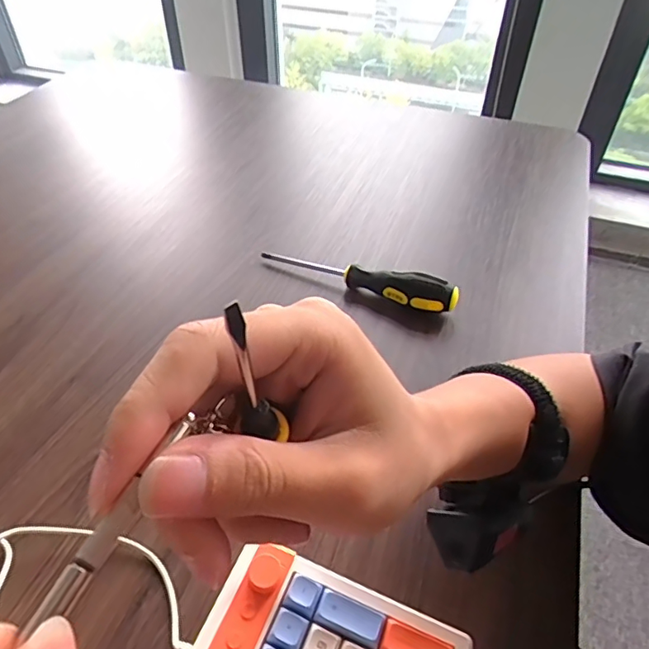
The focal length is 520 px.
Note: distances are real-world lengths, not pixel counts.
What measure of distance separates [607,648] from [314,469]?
42.36 inches

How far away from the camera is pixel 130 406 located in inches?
4.57

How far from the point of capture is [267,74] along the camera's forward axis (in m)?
2.13

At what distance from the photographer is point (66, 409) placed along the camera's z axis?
16.26 inches

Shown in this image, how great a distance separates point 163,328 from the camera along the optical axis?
1.551 ft

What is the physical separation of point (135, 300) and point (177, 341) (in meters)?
0.41

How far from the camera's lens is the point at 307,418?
0.15 meters

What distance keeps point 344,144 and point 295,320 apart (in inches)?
26.52

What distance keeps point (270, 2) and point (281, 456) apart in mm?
2224

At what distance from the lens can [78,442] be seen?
39.1cm

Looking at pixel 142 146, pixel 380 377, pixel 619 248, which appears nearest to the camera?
pixel 380 377

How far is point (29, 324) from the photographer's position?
1.564ft

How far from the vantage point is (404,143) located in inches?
29.06

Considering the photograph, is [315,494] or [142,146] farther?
[142,146]

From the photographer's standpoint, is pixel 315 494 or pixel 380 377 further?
pixel 380 377

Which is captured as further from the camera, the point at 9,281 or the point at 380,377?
the point at 9,281

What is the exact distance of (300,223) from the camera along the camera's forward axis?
600 millimetres

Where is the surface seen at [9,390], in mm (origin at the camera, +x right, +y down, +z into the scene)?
(-258, 54, 426)

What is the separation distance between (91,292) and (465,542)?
410 mm

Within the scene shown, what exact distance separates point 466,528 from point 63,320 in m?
0.39

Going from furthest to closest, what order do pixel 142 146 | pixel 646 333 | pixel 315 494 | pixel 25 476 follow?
pixel 142 146
pixel 646 333
pixel 25 476
pixel 315 494

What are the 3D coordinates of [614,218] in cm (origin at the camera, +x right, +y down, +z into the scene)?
(88.3, -32.3, 158.4)

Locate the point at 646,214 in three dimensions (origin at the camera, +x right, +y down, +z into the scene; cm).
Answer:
(98.5, -33.8, 159.4)
